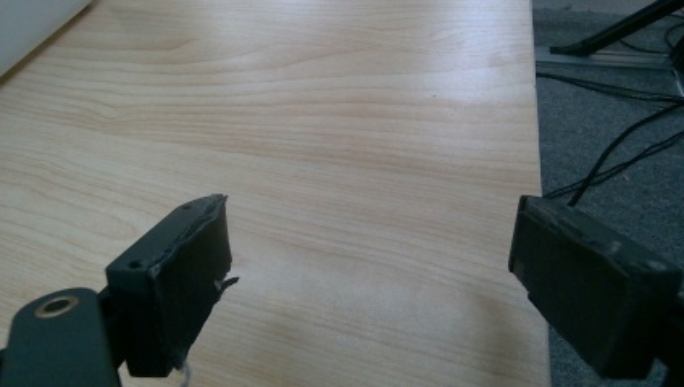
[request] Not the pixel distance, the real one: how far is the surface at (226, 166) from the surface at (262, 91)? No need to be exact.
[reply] 5cm
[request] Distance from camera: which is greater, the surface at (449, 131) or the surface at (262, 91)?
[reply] the surface at (262, 91)
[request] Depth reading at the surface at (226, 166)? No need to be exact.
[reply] 15cm
